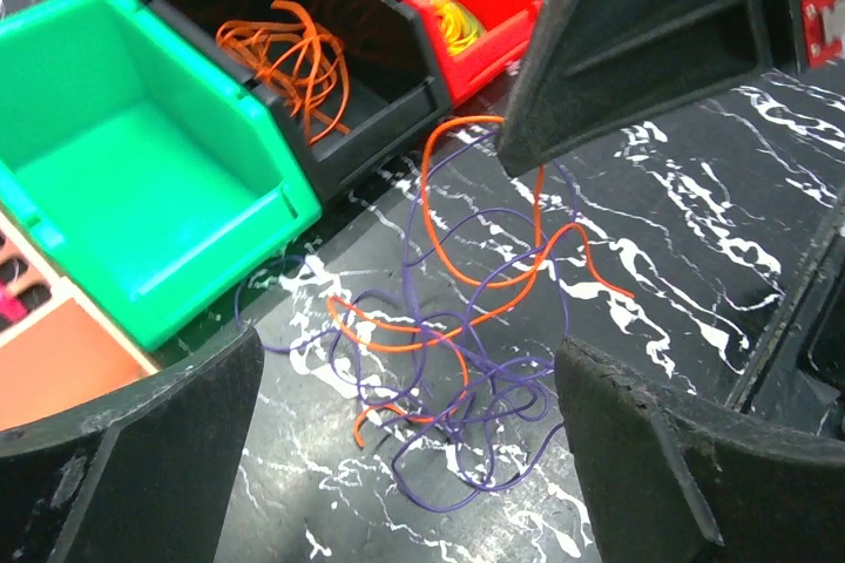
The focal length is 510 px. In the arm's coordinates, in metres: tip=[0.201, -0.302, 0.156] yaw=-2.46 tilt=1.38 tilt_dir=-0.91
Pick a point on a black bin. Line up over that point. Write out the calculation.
Black bin: pixel (357, 151)
Spot straight below the gripper: (377, 444)
Gap right in the image ~ -0.020 m
Gap up in the image ~ 0.161 m
Image right, in the arm's axes = (cos(yaw), sin(yaw)) = (cos(-2.46), sin(-2.46)) = (-0.777, -0.630)
Image up, in the arm's axes = (-sin(yaw), cos(yaw)) = (0.630, -0.777)
Move = gap right * image right + gap up * image up = -0.020 * (-0.777, -0.630) + 0.161 * (0.630, -0.777) = (0.117, -0.112) m
New position = tip + move = (0.201, -0.302) + (0.117, -0.112) = (0.318, -0.414) m
Distance to move = sqrt(0.117**2 + (-0.112)**2) = 0.162 m
Lined up before the move (within 0.02 m)? 0.162 >= 0.02, so no
